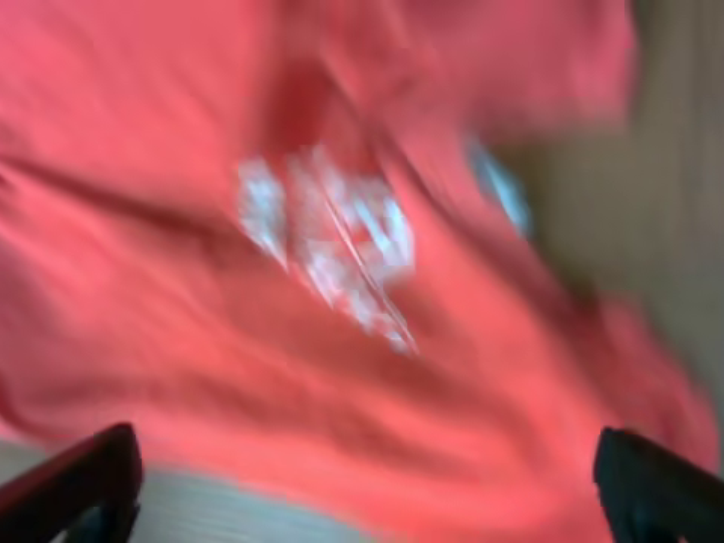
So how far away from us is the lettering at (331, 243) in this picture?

It's 248 millimeters away.

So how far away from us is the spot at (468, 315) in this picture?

It's 222 millimeters away.

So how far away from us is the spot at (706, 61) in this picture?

It's 170 millimeters away.

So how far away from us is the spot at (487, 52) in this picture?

It's 198 millimeters away.

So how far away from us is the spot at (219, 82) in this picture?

It's 260 millimeters away.

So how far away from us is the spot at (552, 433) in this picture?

It's 216 millimeters away.

